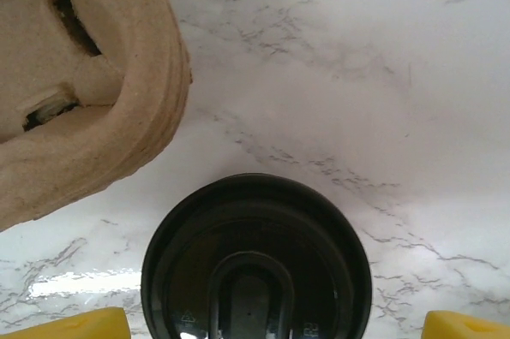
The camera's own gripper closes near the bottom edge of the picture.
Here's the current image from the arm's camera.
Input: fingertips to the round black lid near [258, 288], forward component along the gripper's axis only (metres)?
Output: 0.024 metres
